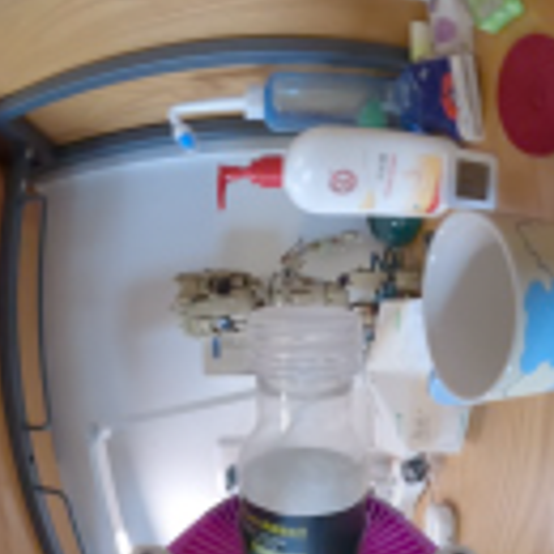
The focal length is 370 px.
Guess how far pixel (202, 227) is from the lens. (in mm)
511mm
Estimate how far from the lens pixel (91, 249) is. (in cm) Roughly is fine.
51cm
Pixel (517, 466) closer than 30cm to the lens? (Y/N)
Y
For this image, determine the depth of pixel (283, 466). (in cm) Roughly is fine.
9cm
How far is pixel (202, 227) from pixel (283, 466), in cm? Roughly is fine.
45cm
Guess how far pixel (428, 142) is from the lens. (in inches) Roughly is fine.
10in
